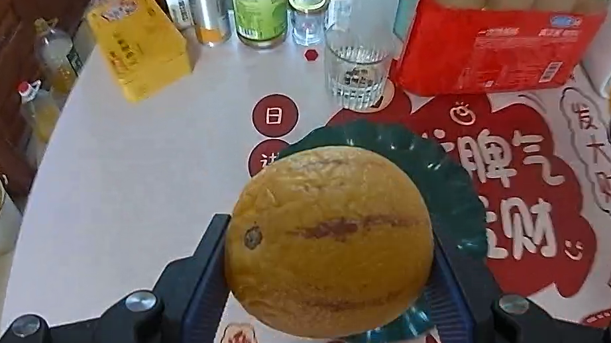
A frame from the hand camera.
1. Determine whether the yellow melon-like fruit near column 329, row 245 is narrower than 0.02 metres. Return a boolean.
false
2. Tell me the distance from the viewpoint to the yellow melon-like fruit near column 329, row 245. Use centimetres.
Seen from the camera, the yellow melon-like fruit near column 329, row 245 lies at a depth of 8.0 centimetres.
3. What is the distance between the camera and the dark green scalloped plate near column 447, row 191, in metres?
The dark green scalloped plate near column 447, row 191 lies at roughly 0.419 metres from the camera.
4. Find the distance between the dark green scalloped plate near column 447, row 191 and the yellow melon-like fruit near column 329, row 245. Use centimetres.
Between the dark green scalloped plate near column 447, row 191 and the yellow melon-like fruit near column 329, row 245, the distance is 36.7 centimetres.
